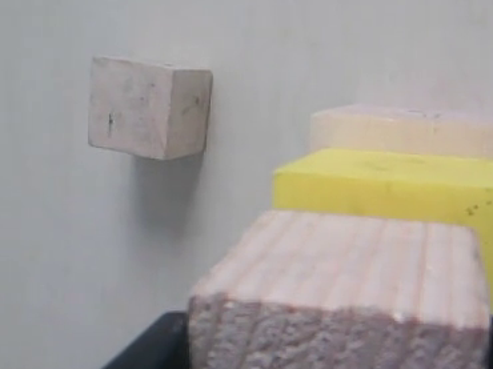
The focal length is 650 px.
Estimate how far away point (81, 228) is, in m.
0.34
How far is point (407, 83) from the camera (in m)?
0.29
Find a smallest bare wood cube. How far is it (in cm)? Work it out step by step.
Location: (149, 107)
Edge pixels: (89, 102), (208, 117)
Span in pixels = sqrt((208 - 89)^2 + (117 - 102)^2) = 120 px
Physical span ≈ 5.3 cm
Distance = focal length * physical span / span in pixels = 650 * 5.3 / 120 = 28.7 cm
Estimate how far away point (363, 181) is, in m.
0.16
